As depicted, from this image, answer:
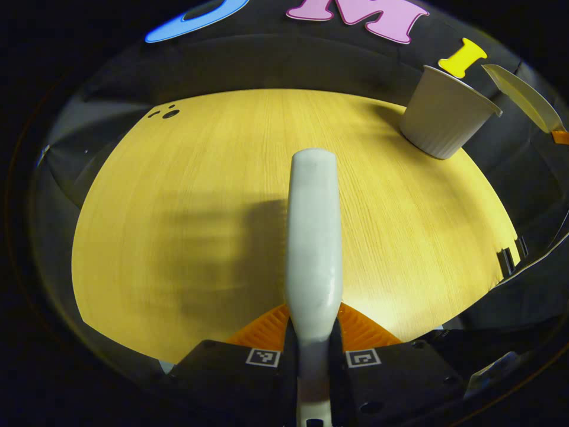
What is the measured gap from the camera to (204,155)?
30.1cm

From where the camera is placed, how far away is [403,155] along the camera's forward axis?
1.073 feet

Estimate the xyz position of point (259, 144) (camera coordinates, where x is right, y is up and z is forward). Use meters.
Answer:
(-0.047, 0.139, 0.317)

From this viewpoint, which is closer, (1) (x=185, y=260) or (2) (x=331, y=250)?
(2) (x=331, y=250)

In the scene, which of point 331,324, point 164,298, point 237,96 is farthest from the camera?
point 237,96

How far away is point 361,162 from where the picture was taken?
30.3 cm

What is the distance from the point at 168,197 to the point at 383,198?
33.2cm

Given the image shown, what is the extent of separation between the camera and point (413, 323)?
0.160 metres

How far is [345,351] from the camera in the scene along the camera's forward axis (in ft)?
0.217

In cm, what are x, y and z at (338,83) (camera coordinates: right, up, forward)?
(15.2, 47.5, 45.2)

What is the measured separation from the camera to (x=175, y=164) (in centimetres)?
28.9

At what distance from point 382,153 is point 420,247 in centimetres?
21.9

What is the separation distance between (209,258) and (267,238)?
7.7 cm

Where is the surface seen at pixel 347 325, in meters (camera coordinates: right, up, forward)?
(0.037, -0.082, 0.097)

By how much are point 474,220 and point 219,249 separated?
471 millimetres

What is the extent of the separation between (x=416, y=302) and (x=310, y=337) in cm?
18.3

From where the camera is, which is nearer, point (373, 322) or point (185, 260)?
point (373, 322)

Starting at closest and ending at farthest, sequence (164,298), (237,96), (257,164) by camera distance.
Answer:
(164,298)
(257,164)
(237,96)

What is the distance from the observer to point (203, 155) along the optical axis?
301 millimetres

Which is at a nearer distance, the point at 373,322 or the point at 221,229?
the point at 373,322

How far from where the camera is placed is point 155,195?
255 millimetres

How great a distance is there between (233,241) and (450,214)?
367 millimetres

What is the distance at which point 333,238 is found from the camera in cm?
11.3
